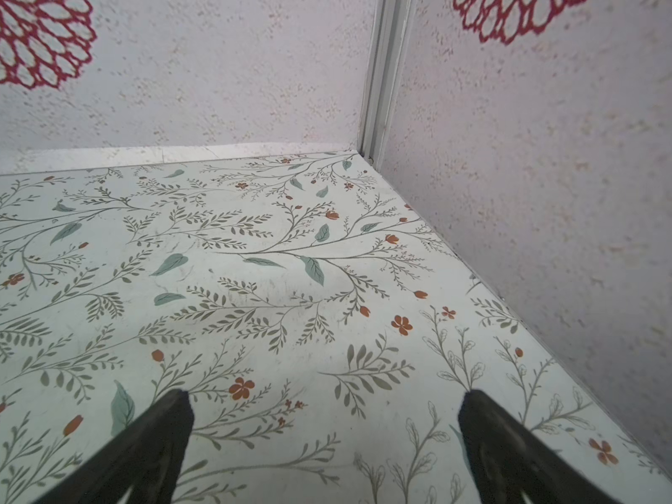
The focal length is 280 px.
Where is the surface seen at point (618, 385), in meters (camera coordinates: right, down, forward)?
(0.228, 0.101, 0.238)

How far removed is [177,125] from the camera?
407mm

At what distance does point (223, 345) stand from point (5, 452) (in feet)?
0.379

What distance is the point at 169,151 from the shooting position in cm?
41.7

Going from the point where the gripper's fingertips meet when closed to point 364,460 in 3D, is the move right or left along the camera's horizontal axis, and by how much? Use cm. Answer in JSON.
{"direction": "right", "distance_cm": 2.0}

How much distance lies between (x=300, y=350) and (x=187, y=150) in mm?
369

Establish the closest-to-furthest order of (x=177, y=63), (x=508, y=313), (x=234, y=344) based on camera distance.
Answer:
1. (x=234, y=344)
2. (x=508, y=313)
3. (x=177, y=63)

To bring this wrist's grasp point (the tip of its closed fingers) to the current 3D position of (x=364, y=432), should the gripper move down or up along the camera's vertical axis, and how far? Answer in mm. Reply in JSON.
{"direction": "down", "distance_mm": 53}

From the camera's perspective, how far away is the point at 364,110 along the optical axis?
486 mm

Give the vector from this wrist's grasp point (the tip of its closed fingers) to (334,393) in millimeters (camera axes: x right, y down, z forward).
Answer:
(3, 39, 92)

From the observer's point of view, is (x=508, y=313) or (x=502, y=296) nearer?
(x=508, y=313)

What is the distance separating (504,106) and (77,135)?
532 millimetres

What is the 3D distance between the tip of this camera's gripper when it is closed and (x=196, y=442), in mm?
111

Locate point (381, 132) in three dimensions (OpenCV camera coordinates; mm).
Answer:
(77, -194, 485)

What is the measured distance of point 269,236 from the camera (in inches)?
11.56

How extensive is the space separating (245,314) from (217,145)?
32.4 cm

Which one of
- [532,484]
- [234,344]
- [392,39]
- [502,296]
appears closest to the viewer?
[532,484]

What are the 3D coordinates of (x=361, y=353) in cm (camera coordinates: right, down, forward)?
(1.8, 7.0, 21.0)

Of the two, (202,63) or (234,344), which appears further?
(202,63)

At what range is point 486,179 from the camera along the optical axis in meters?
0.321

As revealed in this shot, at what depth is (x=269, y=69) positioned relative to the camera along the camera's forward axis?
406 millimetres

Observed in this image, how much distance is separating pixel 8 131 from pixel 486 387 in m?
0.588

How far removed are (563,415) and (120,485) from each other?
0.243 metres

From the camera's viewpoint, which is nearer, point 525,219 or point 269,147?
point 525,219

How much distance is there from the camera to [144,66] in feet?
1.157

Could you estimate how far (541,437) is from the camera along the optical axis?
0.181m

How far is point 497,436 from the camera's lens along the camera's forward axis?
7.8 centimetres
